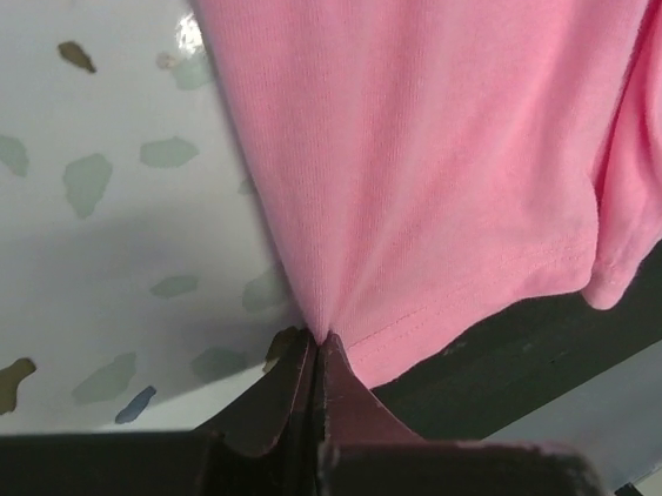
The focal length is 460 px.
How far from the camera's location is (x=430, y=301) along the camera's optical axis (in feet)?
0.52

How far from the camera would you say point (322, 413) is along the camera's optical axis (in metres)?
0.08

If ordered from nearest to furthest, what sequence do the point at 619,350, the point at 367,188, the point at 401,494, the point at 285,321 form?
the point at 401,494 → the point at 367,188 → the point at 285,321 → the point at 619,350

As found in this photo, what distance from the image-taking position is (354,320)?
0.14 meters

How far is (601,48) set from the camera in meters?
0.13

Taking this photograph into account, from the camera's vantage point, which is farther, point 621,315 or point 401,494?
point 621,315

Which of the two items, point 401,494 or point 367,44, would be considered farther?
point 367,44

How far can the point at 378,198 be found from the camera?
0.401ft

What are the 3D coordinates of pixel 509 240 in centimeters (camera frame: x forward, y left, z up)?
(15.7, -6.2, 0.3)

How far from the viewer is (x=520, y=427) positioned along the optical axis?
0.914 feet

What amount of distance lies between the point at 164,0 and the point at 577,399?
0.33 m

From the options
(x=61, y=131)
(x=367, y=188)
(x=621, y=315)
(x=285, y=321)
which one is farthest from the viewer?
(x=621, y=315)

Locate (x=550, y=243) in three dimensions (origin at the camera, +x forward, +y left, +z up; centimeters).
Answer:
(16.2, -7.9, 0.1)

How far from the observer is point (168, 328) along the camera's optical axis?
0.407 ft

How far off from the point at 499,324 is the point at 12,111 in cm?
18.1

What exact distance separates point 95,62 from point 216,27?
0.074ft

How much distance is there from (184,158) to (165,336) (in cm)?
5.2

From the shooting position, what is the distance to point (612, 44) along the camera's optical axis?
126 mm

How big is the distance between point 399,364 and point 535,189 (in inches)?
2.98

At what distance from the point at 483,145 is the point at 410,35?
0.04m

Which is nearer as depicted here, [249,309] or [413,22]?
[413,22]

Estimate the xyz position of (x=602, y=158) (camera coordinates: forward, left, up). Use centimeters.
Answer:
(15.7, -9.5, 3.1)

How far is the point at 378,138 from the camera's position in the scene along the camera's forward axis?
0.374 feet
